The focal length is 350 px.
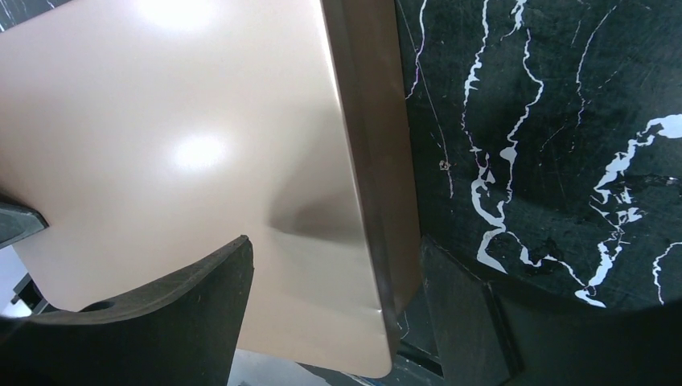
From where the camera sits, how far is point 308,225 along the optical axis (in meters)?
0.142

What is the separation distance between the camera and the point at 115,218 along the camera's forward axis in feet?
0.685

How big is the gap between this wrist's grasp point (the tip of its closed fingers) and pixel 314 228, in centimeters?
1.3

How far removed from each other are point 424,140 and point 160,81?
0.126 meters

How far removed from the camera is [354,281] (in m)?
0.146

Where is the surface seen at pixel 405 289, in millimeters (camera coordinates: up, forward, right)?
(-47, 175, 32)

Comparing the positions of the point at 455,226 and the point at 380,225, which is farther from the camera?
the point at 455,226

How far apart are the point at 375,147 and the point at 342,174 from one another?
2.4cm

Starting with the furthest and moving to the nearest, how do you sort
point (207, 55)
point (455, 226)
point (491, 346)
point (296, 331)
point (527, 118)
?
point (455, 226)
point (296, 331)
point (527, 118)
point (207, 55)
point (491, 346)

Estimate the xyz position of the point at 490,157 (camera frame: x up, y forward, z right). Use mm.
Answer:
(19, 166, 71)

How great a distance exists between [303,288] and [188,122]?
0.289 feet

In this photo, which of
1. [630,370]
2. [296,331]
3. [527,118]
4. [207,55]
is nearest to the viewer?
[630,370]

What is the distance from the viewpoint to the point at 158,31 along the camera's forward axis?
13.3 cm

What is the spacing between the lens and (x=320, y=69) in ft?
0.373

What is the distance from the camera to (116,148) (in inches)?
7.06

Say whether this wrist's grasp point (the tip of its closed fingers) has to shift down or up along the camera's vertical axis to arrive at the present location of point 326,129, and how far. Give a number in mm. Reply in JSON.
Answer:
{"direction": "up", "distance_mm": 43}

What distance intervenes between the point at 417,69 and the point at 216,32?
0.091 m

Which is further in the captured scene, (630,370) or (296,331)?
(296,331)

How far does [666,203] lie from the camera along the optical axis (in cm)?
13.5

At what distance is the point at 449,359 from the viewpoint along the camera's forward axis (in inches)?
4.31

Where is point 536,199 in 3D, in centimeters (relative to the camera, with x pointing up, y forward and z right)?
(-0.1, 16.3, 9.2)

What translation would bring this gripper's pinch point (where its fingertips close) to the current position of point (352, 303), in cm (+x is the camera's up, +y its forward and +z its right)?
(-2.7, 0.2, 0.7)

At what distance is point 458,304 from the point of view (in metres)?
0.100

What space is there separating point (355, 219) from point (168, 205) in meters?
0.105

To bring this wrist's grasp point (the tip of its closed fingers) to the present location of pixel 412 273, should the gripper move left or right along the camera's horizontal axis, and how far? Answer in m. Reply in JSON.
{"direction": "right", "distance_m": 0.040}

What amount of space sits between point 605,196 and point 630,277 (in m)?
0.042

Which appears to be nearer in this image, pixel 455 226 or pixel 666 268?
pixel 666 268
